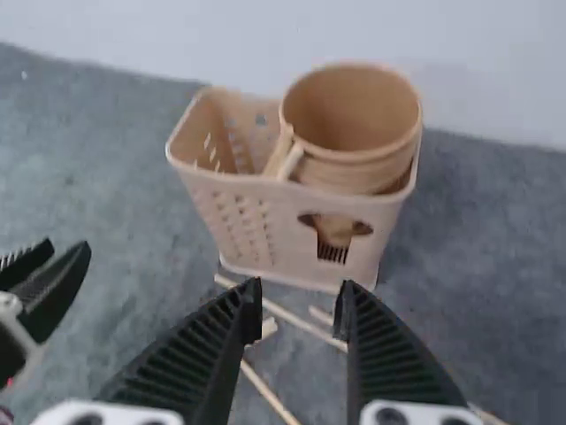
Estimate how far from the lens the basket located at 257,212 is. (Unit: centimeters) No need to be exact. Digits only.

27

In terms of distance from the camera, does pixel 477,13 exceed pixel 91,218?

No

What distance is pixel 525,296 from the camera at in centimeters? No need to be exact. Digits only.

34

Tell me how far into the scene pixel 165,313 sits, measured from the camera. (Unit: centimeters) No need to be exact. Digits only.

36

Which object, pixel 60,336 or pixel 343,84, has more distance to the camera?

pixel 60,336

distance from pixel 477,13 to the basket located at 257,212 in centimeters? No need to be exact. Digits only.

27

